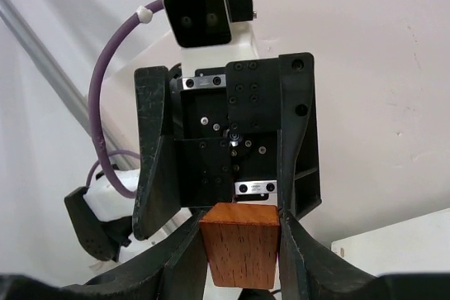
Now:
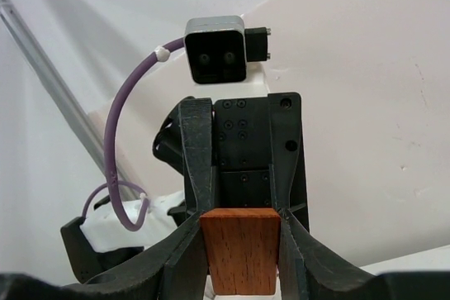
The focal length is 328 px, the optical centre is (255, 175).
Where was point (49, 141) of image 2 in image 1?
[51, 125]
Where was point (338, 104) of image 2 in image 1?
[330, 72]
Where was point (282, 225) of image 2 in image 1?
on the gripper
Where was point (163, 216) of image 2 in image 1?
hidden
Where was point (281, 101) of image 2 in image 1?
moved
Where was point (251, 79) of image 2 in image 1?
moved
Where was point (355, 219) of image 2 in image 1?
[353, 187]
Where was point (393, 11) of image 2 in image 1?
out of view
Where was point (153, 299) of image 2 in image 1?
on the gripper
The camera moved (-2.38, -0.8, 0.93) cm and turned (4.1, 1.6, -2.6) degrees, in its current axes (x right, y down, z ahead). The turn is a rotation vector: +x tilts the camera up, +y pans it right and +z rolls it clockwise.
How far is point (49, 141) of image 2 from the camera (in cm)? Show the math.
In image 1: (51, 125)
Lens distortion: small
With the camera's turn undone = (51, 125) rotated by (-4.1, -1.6, 2.6) degrees = (42, 139)
Shift in x = 42 - 49 = -7 px, too small to triangulate
Estimated depth ≈ 84.8 cm
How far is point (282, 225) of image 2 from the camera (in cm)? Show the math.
In image 1: it moves with the camera, so can't triangulate
Estimated depth ≈ 12.2 cm
